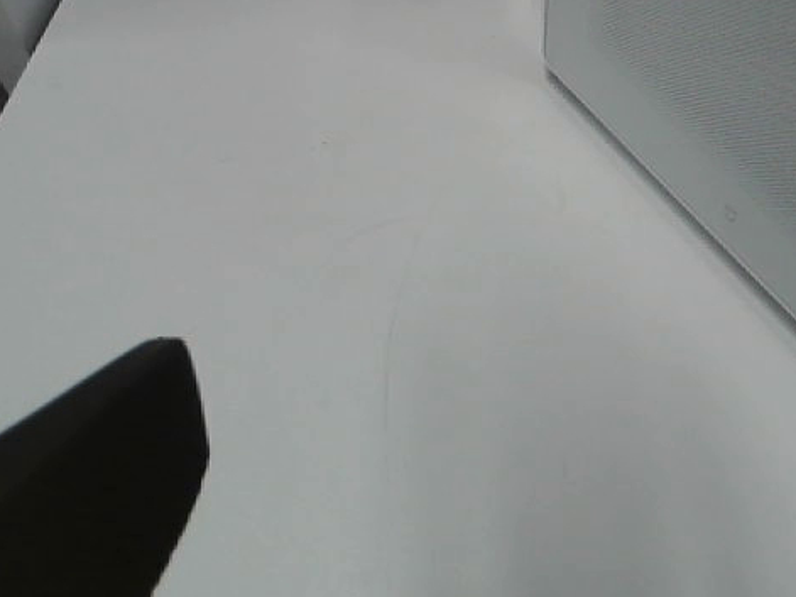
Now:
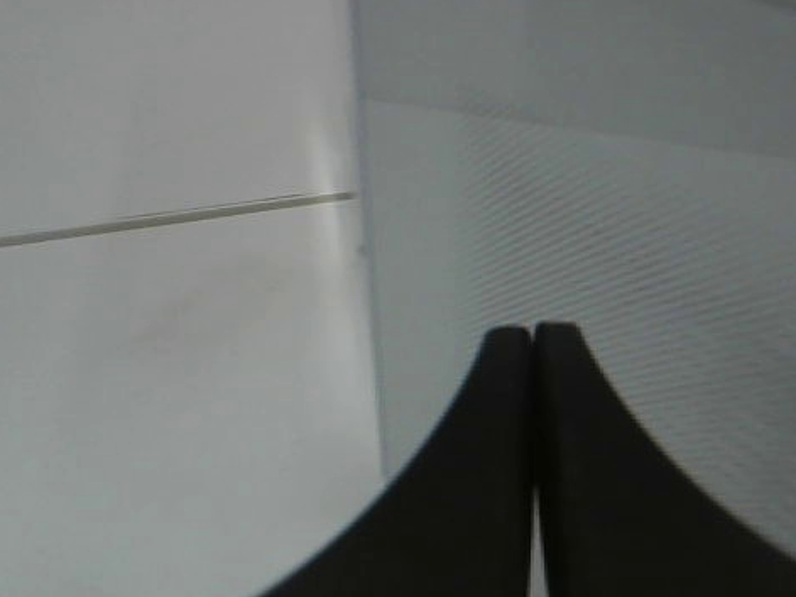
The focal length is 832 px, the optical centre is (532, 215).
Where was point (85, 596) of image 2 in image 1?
[369, 88]
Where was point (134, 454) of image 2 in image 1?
[392, 27]
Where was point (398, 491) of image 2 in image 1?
on the gripper
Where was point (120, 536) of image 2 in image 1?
[386, 65]
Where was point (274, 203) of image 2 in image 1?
out of view
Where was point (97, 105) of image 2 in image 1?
out of view
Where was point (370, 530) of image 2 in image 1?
on the gripper
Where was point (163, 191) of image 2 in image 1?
out of view
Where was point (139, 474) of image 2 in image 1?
[395, 37]
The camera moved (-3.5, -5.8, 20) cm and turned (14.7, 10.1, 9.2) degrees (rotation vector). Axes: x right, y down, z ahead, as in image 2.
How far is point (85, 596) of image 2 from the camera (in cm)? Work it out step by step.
Same point in image 1: (369, 88)
Lens distortion: small
Without the rotation = (369, 88) rotated by (-14.7, -10.1, -9.2) degrees = (208, 343)
Parallax in y = 343 - 596 = -253 px
Pixels from centre = 343 - 215 = 128 px
Depth = (focal length * move down - pixels from centre * move ahead) / parallax = (832 * (-5.8) - 128 * 20) / (-253) = (-4825.6 - 2560) / (-253) = -7385.6 / (-253) = 29.2 cm
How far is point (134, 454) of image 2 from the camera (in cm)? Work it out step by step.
Same point in image 1: (392, 27)
Lens distortion: small
Without the rotation = (392, 27) rotated by (-14.7, -10.1, -9.2) degrees = (227, 277)
Parallax in y = 277 - 454 = -177 px
Pixels from centre = 277 - 215 = 62 px
Depth = (focal length * move down - pixels from centre * move ahead) / parallax = (832 * (-5.8) - 62 * 20) / (-177) = (-4825.6 - 1240) / (-177) = -6065.6 / (-177) = 34.3 cm
